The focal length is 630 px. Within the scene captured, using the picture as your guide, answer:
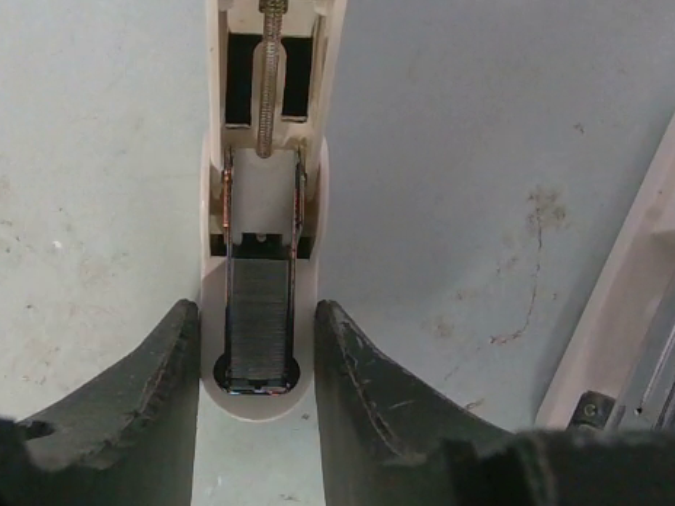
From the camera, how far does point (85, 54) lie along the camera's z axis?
0.15 metres

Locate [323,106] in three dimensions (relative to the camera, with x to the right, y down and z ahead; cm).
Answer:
(-0.3, -2.7, 11.5)

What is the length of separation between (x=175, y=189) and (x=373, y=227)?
0.164 feet

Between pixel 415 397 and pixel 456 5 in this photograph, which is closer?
pixel 415 397

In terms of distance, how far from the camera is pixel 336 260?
0.514 feet

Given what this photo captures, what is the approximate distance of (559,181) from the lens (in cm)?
16.7

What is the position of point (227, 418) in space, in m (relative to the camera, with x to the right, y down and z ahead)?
(-0.027, 0.040, 0.150)

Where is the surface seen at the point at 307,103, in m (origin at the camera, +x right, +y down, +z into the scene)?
(-0.006, -0.028, 0.116)

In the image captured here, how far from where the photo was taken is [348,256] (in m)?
0.16

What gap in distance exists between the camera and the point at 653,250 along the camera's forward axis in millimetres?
160

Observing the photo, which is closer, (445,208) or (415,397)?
(415,397)

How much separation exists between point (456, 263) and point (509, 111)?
0.04m

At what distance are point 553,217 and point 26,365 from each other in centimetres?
13.6

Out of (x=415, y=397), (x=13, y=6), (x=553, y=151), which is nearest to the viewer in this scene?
(x=415, y=397)

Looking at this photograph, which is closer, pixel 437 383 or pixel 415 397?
pixel 415 397

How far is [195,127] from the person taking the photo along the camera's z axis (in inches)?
5.99

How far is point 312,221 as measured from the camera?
0.438 ft

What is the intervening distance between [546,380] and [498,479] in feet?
0.44

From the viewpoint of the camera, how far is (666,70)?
174 millimetres

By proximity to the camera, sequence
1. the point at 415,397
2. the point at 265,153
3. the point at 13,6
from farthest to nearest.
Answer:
1. the point at 13,6
2. the point at 265,153
3. the point at 415,397

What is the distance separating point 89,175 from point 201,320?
0.154 ft

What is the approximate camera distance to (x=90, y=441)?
6.9 cm
